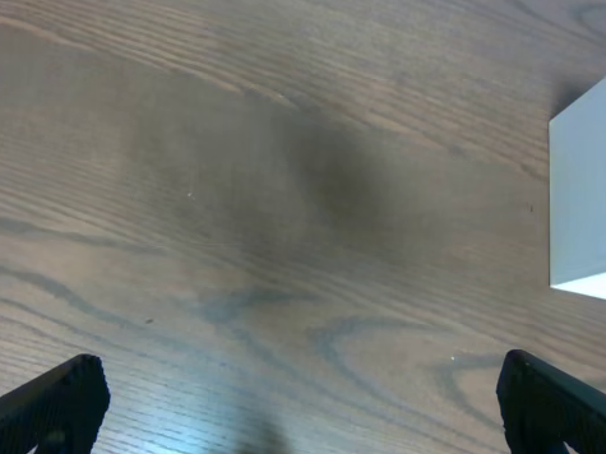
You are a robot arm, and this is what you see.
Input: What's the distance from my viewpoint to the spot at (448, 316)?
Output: Estimated at 38.0 centimeters.
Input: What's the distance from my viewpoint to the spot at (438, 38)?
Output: Estimated at 47.5 centimeters.
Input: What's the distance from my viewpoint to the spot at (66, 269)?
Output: Estimated at 34.7 centimeters.
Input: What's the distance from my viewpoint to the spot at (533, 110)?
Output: Estimated at 46.2 centimeters.
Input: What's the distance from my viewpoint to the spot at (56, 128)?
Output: Estimated at 38.2 centimeters.
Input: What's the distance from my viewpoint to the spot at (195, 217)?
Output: Estimated at 37.6 centimeters.
